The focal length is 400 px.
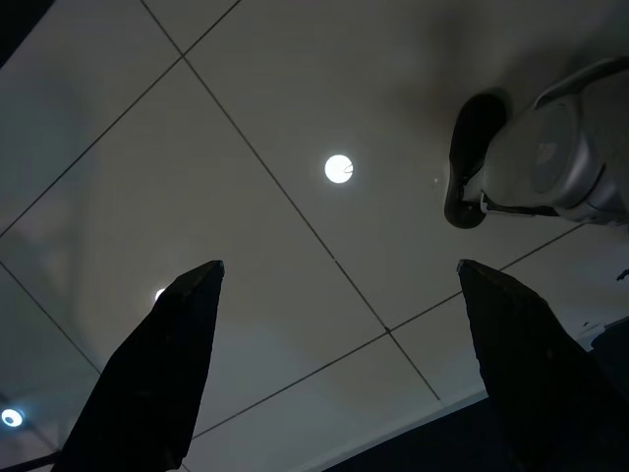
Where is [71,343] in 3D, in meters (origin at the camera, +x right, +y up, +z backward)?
(-0.499, -0.219, -0.802)

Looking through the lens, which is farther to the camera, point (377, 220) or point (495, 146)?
point (377, 220)

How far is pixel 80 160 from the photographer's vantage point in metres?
0.690

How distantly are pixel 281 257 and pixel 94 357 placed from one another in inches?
18.15

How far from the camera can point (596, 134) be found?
0.681ft

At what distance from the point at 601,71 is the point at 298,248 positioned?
0.481m

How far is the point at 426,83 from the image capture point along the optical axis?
0.554 m

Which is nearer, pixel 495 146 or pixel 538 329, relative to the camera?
pixel 538 329

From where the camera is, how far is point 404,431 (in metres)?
0.688

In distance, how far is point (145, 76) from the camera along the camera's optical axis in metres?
0.618

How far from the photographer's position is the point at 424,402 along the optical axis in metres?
0.672

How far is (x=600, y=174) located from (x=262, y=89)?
482 millimetres

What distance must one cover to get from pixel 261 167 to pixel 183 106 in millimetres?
154

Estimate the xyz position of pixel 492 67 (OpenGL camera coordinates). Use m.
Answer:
(0.234, 0.225, -0.533)

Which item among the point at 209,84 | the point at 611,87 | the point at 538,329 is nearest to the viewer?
the point at 538,329

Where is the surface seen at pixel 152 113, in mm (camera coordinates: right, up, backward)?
(-262, 192, -631)

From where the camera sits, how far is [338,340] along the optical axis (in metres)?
0.681

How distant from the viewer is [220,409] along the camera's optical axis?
75.9 cm

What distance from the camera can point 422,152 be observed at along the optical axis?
1.901 ft

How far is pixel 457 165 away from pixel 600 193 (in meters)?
0.360

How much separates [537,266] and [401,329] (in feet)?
0.743

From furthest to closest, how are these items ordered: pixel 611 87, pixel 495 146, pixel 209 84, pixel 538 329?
1. pixel 209 84
2. pixel 495 146
3. pixel 611 87
4. pixel 538 329

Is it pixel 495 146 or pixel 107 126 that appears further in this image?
pixel 107 126
